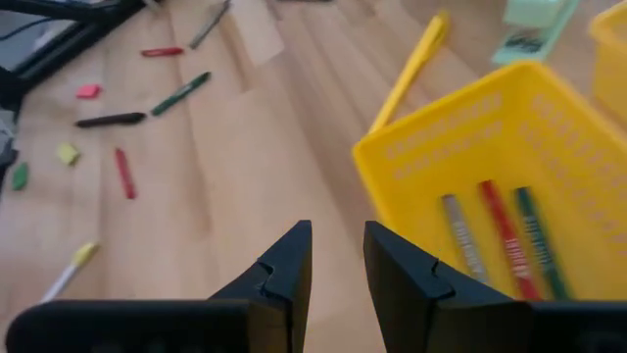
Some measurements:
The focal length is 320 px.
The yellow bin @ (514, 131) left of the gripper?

No.

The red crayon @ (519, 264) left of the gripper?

No.

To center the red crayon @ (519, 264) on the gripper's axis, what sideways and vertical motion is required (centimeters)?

10.5 centimeters right; 5.1 centimeters down.

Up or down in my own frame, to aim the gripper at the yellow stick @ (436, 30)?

Up.

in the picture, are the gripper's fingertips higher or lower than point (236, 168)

Lower.

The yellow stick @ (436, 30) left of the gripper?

No.

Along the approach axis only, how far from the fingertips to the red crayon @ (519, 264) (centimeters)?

Approx. 5.3 centimeters.

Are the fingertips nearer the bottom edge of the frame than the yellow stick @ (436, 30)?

Yes.

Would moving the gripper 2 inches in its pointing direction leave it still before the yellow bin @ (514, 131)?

Yes.

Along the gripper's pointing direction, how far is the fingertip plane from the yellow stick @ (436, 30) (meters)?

Approx. 0.200 meters.

